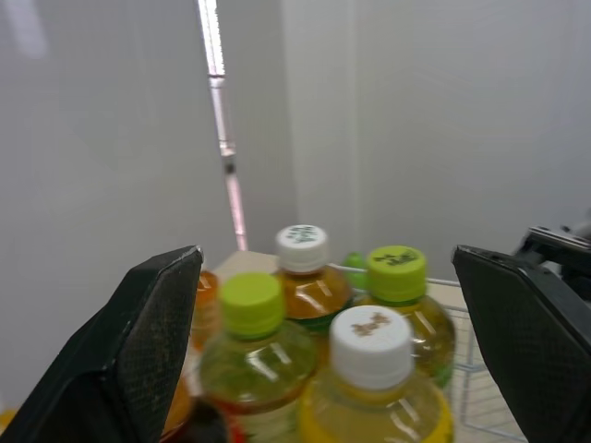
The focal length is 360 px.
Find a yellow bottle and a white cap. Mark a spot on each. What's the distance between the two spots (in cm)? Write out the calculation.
Yellow bottle: at (367, 399), depth ≈ 13.7 cm
White cap: at (370, 336), depth ≈ 13.8 cm
Difference across the image ≈ 2.4 cm
Depth difference = 13.8 - 13.7 = 0.1 cm
Straight-line distance = √(difference across the image² + depth difference²) = √(2.4² + 0.1²) = 2.4 cm
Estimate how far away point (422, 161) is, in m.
0.833
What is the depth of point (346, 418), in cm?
13.8
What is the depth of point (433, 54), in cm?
78.9
